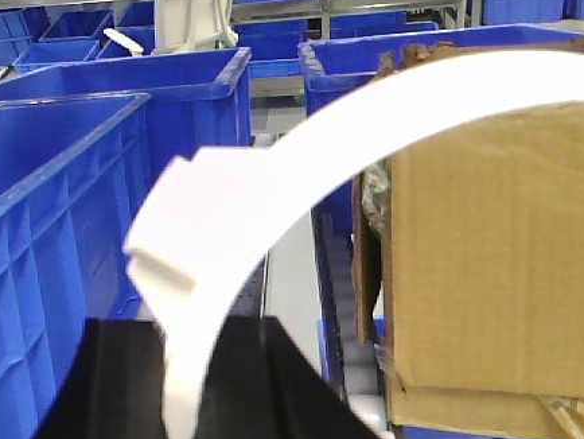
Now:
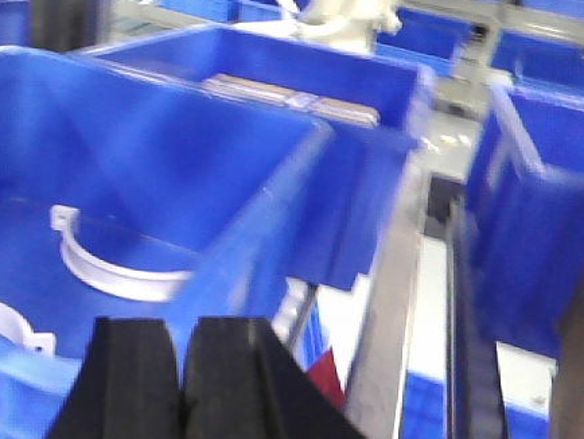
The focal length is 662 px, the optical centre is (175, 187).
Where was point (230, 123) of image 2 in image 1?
[69, 119]
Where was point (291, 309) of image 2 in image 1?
hidden
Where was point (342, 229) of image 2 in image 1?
hidden
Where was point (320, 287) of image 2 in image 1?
hidden
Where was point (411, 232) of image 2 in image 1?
hidden
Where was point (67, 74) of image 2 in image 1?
out of view
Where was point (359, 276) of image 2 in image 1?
hidden
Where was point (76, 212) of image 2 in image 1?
out of view
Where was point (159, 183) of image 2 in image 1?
hidden
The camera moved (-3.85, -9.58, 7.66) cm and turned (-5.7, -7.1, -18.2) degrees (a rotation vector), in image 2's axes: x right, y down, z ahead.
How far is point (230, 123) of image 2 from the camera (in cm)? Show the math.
Match in image 1: (69, 119)
Lens distortion: small
With the camera's turn undone = (69, 119) rotated by (5.7, 7.1, 18.2) degrees = (187, 36)
Parallax in y = 36 − 123 = -87 px
Pixels from centre = 36 − 187 = -151 px
Depth = (focal length × move down − pixels from centre × move ahead) / parallax = (662 × (-9.58) − (-151) × 7.66) / (-87) = (-6341.96 − (-1156.66)) / (-87) = -5185.3 / (-87) = 59.6 cm
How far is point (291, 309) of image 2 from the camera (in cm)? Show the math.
Match in image 1: hidden, so can't triangulate
Estimated depth ≈ 61.3 cm
